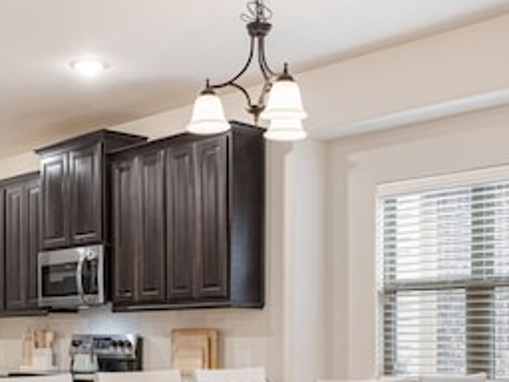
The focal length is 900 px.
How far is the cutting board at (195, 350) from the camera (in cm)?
575.2
